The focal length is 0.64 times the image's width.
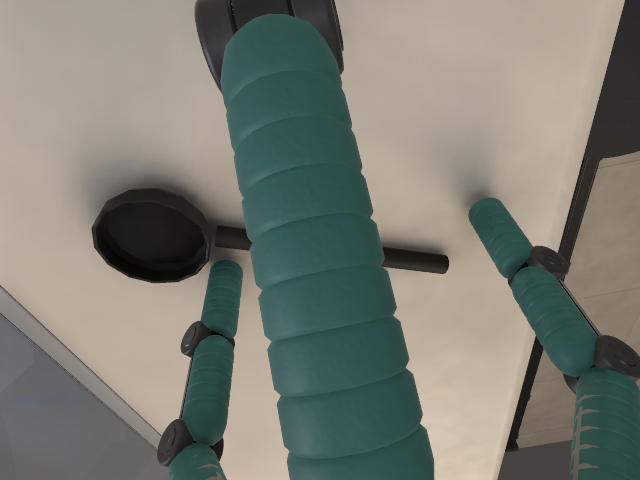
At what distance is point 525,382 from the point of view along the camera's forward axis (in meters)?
1.865

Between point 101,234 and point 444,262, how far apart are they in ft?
0.523

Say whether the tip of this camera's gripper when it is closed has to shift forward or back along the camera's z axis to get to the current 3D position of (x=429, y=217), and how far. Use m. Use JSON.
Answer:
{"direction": "forward", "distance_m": 0.025}

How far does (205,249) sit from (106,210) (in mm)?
44

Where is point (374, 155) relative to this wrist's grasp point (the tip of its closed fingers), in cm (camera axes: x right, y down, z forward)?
(1.7, -1.0, 0.0)

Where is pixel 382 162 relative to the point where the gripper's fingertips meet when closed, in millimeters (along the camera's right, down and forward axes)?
(20, -7, 3)

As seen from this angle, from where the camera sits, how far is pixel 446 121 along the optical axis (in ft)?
0.547

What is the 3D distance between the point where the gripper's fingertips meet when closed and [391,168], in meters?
0.026

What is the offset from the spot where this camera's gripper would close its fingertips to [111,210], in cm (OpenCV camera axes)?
(-9.3, 1.3, 0.0)

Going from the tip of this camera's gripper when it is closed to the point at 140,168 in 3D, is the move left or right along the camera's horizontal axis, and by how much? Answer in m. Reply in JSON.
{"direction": "left", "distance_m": 0.079}

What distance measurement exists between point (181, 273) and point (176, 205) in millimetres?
41

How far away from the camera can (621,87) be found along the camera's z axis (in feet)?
2.410

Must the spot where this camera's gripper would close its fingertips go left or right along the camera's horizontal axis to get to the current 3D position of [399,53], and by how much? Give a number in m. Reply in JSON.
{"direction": "right", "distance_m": 0.022}

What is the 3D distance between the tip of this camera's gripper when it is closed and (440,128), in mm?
47

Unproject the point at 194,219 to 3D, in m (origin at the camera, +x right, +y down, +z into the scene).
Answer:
(-0.051, -0.008, 0.169)

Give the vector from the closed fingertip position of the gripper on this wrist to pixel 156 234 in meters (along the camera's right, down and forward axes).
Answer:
(-0.079, 0.023, 0.010)

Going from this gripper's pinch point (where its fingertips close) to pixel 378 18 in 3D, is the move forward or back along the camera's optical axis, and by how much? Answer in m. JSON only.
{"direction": "back", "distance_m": 0.034}

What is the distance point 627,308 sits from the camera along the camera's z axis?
1.617 m

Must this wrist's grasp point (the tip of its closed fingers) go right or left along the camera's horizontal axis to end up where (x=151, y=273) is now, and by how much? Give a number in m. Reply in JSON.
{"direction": "left", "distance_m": 0.084}

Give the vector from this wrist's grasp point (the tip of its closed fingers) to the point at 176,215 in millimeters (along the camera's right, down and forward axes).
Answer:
(-68, 15, 4)
